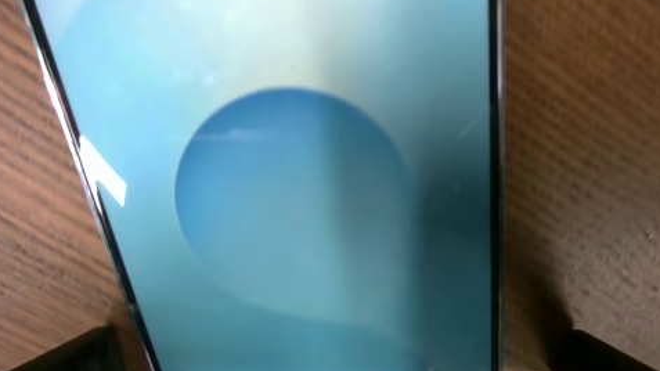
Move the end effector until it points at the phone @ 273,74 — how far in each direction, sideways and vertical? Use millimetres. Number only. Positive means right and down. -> -11, -58
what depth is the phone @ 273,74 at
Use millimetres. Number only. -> 73
